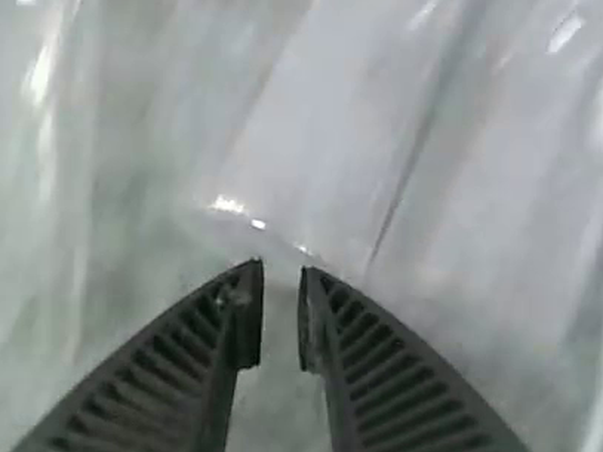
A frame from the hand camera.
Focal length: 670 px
camera-to-pixel (563, 347) distance: 6.4 in
extra camera distance pixel (578, 70) compared to pixel (131, 434): 3.3 in
pixel (316, 246) range from camera: 6.2 in
pixel (476, 67) distance from lens: 6.7 in
